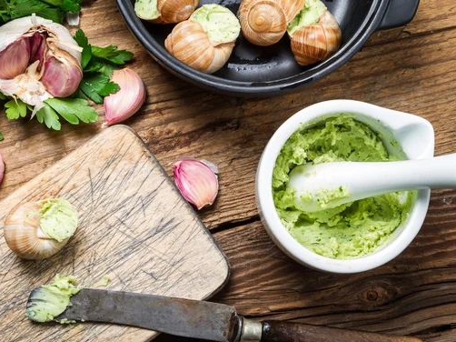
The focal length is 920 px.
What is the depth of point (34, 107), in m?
0.533
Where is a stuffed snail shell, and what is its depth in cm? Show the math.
Location: (204, 38)
Edge pixels: (175, 57), (235, 17)
Apparent size = √((235 - 175)² + (57 - 17)²) = 72 px
True size ≈ 4.1 cm
Distance = focal length × true size / apparent size = 920 × 4.1 / 72 = 52.4 cm
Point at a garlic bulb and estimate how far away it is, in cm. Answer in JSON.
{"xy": [33, 60], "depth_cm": 52.7}
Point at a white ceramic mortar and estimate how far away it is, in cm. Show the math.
Location: (396, 144)
Edge pixels: (280, 247), (418, 116)
Apparent size = √((418 - 280)² + (247 - 116)²) = 190 px
True size ≈ 10.1 cm
Distance = focal length × true size / apparent size = 920 × 10.1 / 190 = 48.9 cm
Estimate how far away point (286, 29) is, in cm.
52.9
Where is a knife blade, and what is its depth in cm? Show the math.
Location: (156, 314)
Edge pixels: (71, 301), (240, 325)
Apparent size = √((240 - 71)² + (325 - 301)²) = 171 px
True size ≈ 9.6 cm
Distance = focal length × true size / apparent size = 920 × 9.6 / 171 = 51.6 cm
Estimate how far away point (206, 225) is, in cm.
55.0
